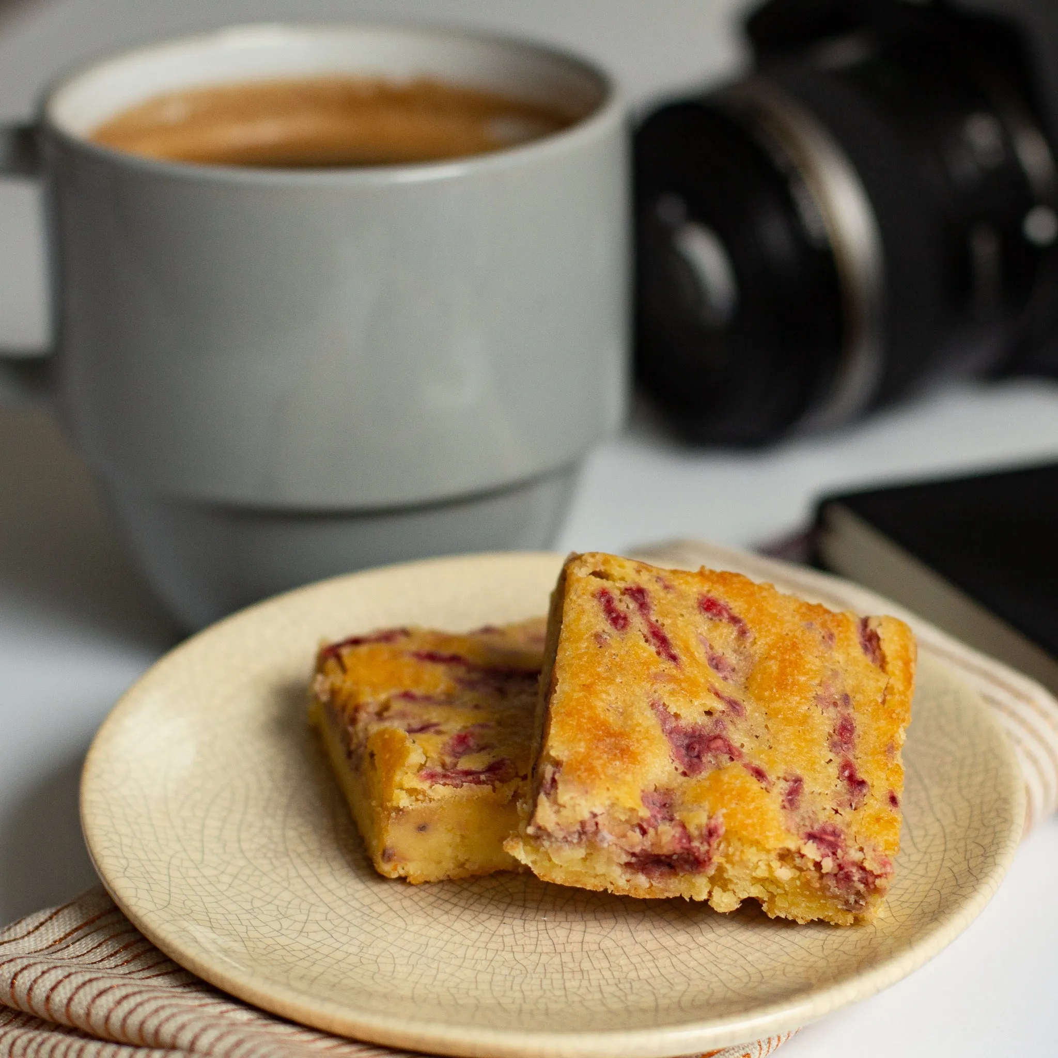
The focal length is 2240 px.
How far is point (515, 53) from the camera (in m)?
0.372
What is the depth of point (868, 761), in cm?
28.6
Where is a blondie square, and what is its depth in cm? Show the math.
Position in the image: (715, 744)
Opposite edges: (541, 684), (899, 804)
Span in pixels = sqrt((899 - 541)**2 + (804 - 684)**2) = 378 px
True span ~ 4.8 cm
Distance from the camera = focal length * true span / span in pixels = 2240 * 4.8 / 378 = 28.4 cm
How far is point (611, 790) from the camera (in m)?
0.273
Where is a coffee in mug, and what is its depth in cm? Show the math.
Position in the image: (328, 123)
Opposite edges: (91, 136), (569, 119)
Span in pixels = sqrt((569 - 91)**2 + (136 - 119)**2) = 478 px
True span ~ 8.1 cm
Distance from the camera = focal length * true span / span in pixels = 2240 * 8.1 / 478 = 38.0 cm
